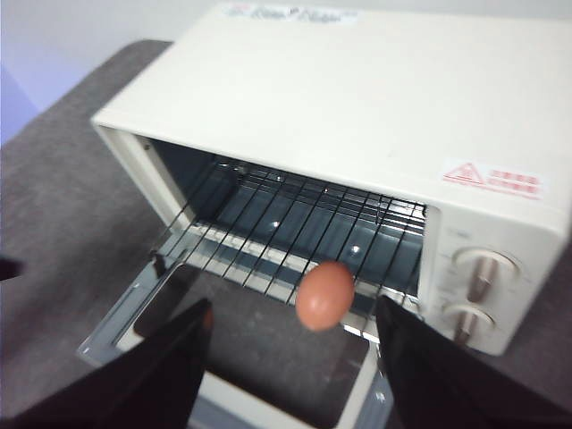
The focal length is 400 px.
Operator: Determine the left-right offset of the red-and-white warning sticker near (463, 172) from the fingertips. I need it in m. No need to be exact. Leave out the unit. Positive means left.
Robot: -0.10
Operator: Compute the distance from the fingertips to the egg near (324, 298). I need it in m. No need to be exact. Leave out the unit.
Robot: 0.21
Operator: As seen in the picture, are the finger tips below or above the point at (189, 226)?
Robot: below
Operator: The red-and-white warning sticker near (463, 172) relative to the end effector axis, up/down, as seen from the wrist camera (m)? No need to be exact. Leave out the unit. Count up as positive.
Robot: 0.01
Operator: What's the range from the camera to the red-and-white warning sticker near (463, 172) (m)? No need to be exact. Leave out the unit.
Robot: 0.23
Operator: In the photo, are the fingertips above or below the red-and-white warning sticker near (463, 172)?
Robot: below
